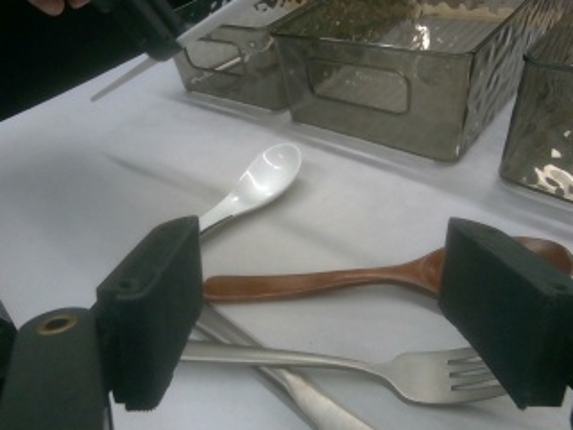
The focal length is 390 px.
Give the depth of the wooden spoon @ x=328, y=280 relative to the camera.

About 20.4 cm.

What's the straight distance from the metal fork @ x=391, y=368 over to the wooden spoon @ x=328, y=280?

About 5.3 cm.

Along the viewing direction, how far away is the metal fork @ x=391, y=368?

About 17.0 cm.

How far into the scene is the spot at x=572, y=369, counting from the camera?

About 6.8 cm.

